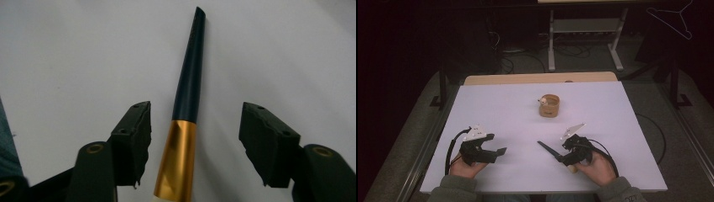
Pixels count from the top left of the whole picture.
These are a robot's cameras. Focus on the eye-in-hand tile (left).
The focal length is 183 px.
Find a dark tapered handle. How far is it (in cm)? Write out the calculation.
Position in the image: (190, 79)
Edges: (182, 62), (202, 65)
Size in the image = sqrt((202 - 182)^2 + (65 - 62)^2) = 20 px
Real size: about 1.4 cm
Depth = focal length * real size / size in the image = 183 * 1.4 / 20 = 12.8 cm
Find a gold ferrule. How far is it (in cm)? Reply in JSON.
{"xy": [176, 155], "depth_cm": 11.0}
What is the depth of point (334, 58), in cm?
13.4
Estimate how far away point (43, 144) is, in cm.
13.7
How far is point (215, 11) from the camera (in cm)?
15.6
